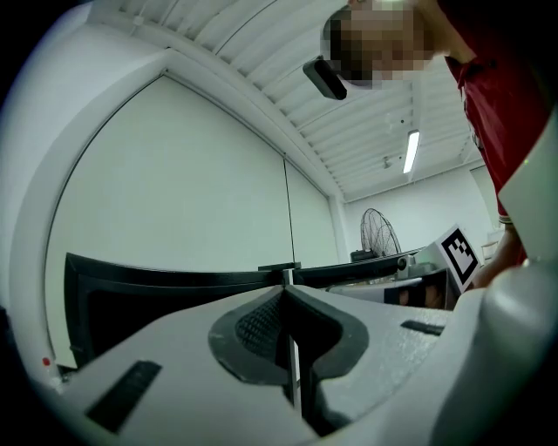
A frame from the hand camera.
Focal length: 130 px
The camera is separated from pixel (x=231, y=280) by 8.2 inches.
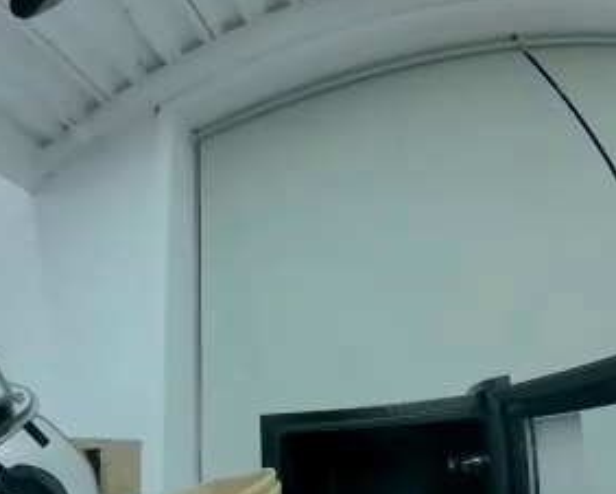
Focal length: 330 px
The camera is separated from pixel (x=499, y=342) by 42.6 inches.
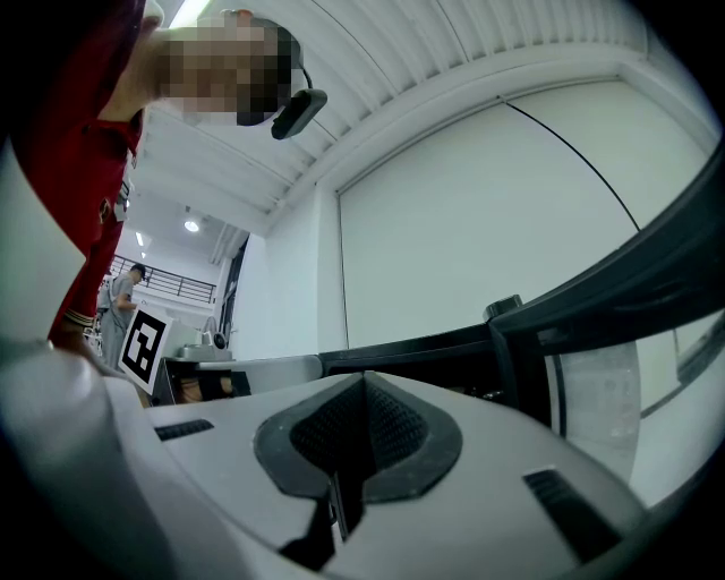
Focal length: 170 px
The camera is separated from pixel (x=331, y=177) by 62.9 inches.
